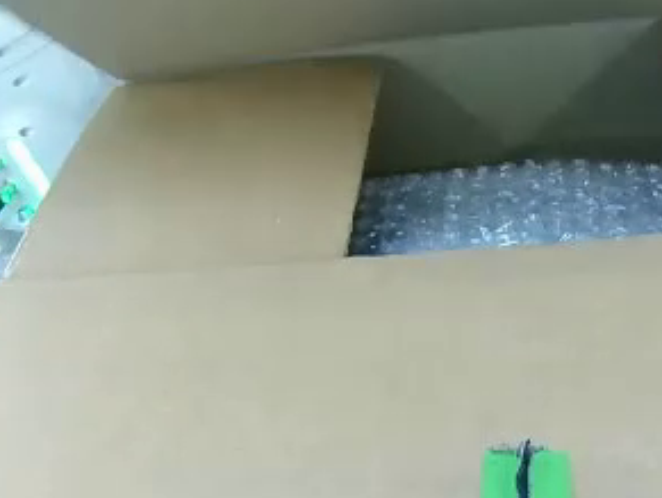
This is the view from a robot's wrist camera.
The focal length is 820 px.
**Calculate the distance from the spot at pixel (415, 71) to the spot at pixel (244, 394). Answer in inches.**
Approx. 6.5 in.

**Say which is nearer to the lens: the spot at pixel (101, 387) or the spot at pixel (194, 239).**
The spot at pixel (101, 387).

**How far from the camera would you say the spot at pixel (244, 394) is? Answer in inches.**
Approx. 7.9 in.

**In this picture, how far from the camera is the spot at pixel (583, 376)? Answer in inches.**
Approx. 7.0 in.

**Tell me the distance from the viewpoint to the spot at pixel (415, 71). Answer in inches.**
Approx. 12.5 in.

